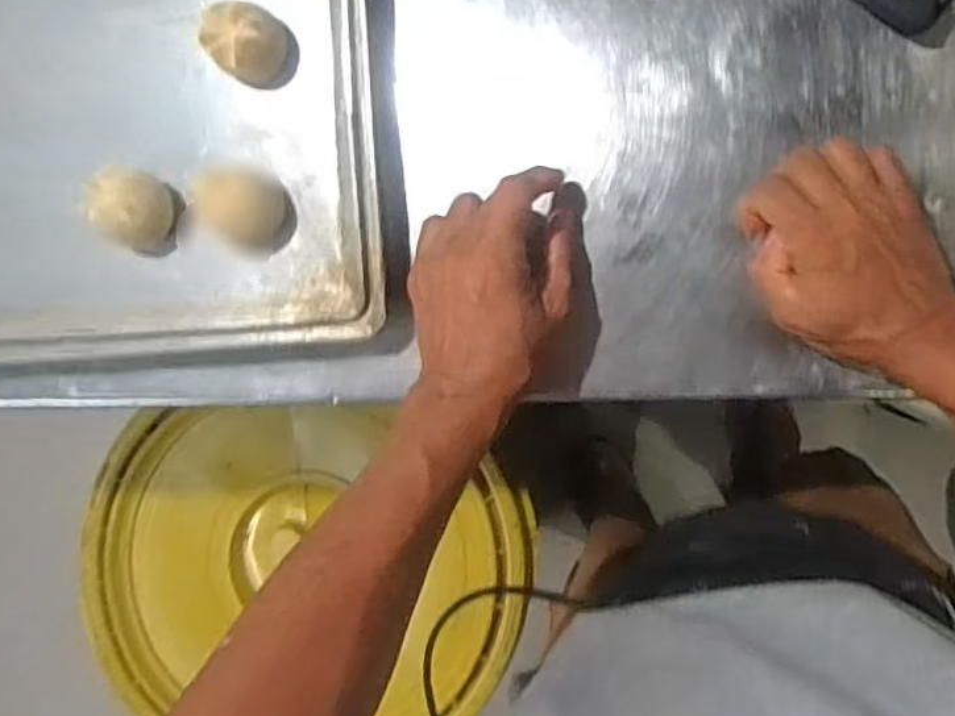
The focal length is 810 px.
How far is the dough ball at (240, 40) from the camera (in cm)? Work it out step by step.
Endpoints: (197, 40), (294, 41)
Real span ≈ 5.5 cm
Apparent span = √((294 − 197)² + (41 − 40)²) = 97 px
Depth = focal length × real span ÷ apparent span = 810 × 5.5 ÷ 97 = 45.9 cm
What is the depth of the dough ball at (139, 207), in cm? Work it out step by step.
Endpoints: (83, 208), (182, 208)
Real span ≈ 5.6 cm
Apparent span = 182 − 83 = 99 px
Depth = focal length × real span ÷ apparent span = 810 × 5.6 ÷ 99 = 45.8 cm
